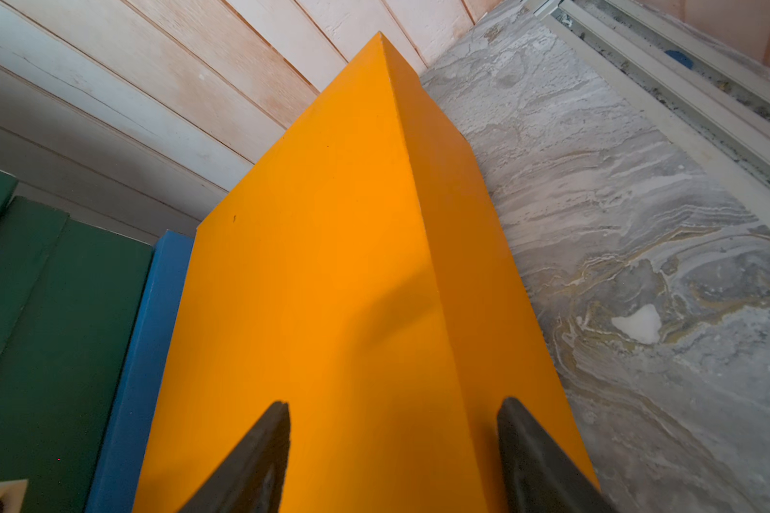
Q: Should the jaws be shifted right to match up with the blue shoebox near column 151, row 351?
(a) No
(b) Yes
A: (a)
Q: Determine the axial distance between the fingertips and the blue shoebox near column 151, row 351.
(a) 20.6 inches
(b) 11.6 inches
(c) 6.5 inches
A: (c)
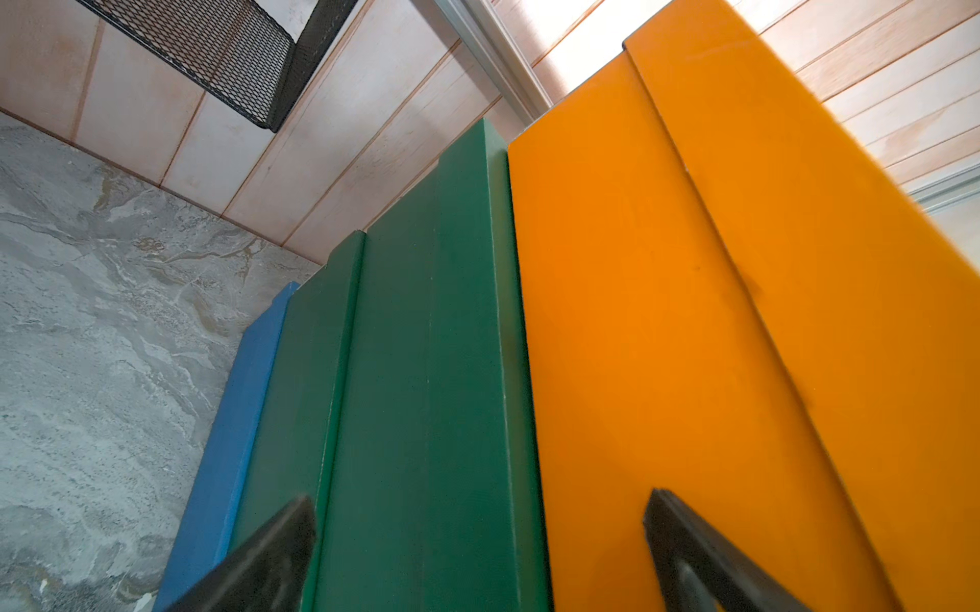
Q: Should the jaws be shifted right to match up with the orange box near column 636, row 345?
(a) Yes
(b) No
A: (a)
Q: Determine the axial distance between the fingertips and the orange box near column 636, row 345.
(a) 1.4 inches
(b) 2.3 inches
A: (a)
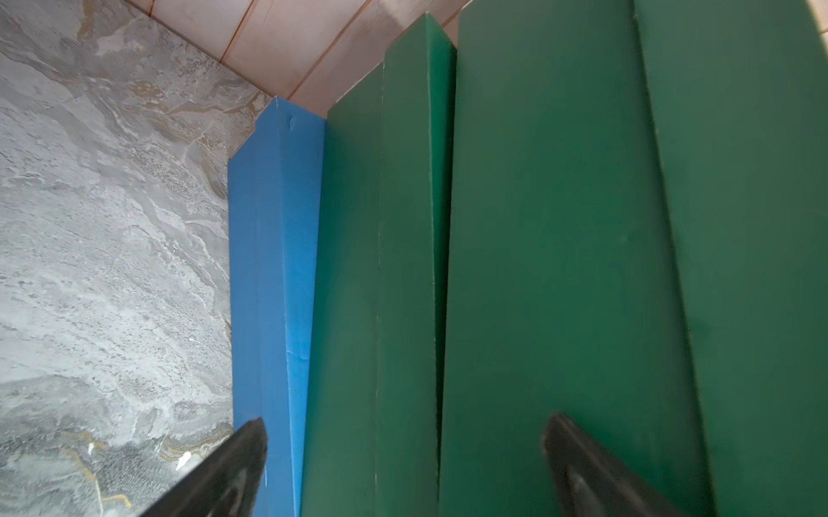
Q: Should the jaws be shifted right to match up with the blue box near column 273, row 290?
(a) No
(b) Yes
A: (a)
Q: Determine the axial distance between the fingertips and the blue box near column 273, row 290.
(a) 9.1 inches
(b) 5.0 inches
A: (b)
